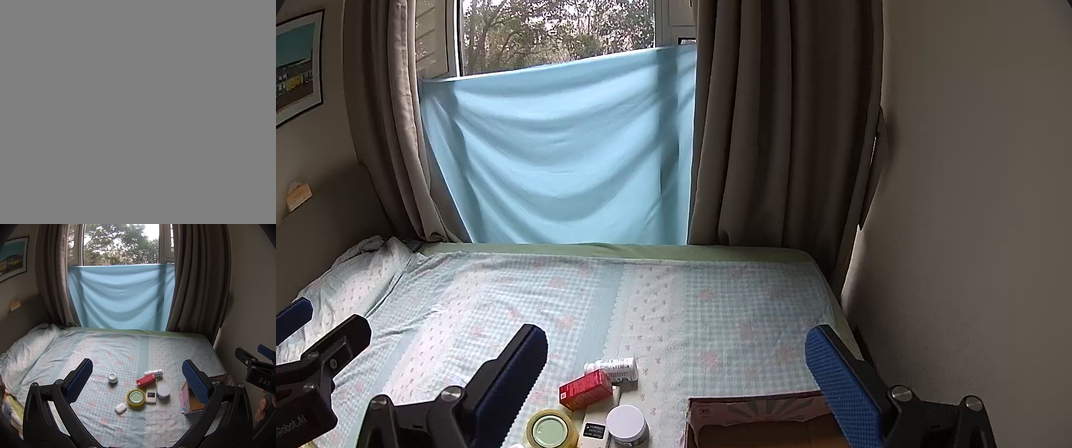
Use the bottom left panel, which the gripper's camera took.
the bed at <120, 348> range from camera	80.1 cm
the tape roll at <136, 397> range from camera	44.6 cm
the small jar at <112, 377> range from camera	53.5 cm
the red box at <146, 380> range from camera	52.0 cm
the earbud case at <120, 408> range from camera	41.0 cm
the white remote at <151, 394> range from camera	47.9 cm
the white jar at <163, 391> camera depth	46.1 cm
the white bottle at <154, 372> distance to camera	57.3 cm
